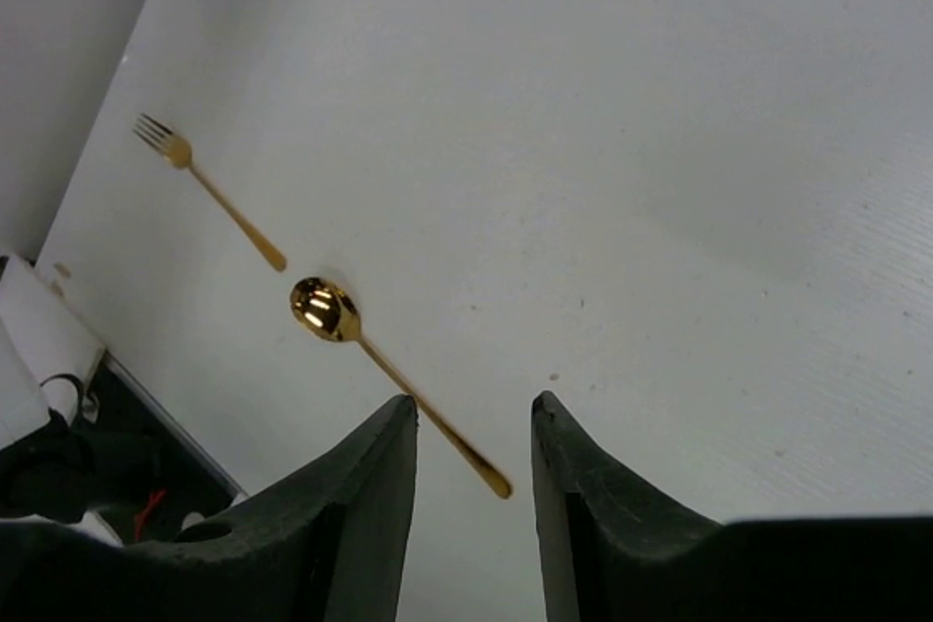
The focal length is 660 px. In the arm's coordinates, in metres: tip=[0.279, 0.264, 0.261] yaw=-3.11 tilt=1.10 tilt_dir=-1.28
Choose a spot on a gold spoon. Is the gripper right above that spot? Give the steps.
Gold spoon: at (321, 305)
Going straight down, the gripper lands at: (682, 417)
Gap right in the image: about -0.232 m
Gap up in the image: about 0.079 m
Image right, in the arm's axes = (cos(yaw), sin(yaw)) = (cos(-3.11), sin(-3.11)) = (-1.000, -0.032)
Image up, in the arm's axes = (-sin(yaw), cos(yaw)) = (0.032, -1.000)
Move = gap right * image right + gap up * image up = -0.232 * (-1.000, -0.032) + 0.079 * (0.032, -1.000) = (0.235, -0.072) m
Goal = tip + move = (0.279, 0.264) + (0.235, -0.072) = (0.514, 0.192) m
Distance to move = sqrt(0.235^2 + (-0.072)^2) = 0.246 m
Lined up (within 0.02 m)? 0.246 >= 0.02, so no
